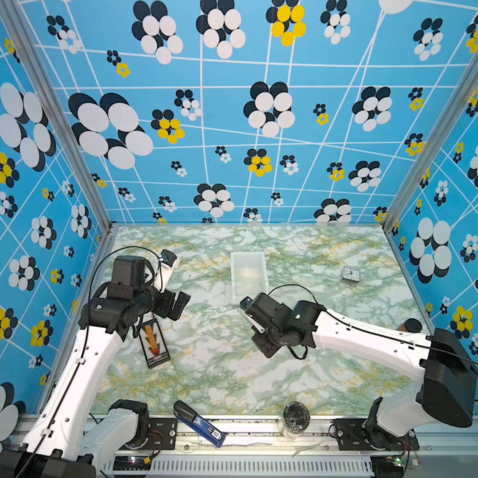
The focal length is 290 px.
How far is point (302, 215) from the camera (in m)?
1.238
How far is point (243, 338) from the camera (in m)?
0.919
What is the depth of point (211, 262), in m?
1.109
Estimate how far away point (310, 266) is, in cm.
109.3
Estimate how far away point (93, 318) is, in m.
0.499
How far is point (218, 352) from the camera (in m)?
0.891
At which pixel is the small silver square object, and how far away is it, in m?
(351, 273), 1.042 m
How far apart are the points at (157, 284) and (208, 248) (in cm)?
48.8
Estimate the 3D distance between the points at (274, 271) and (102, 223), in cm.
73.9
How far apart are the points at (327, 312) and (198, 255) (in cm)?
65.4
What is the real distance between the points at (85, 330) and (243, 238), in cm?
78.3
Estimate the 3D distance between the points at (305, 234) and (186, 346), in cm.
64.6
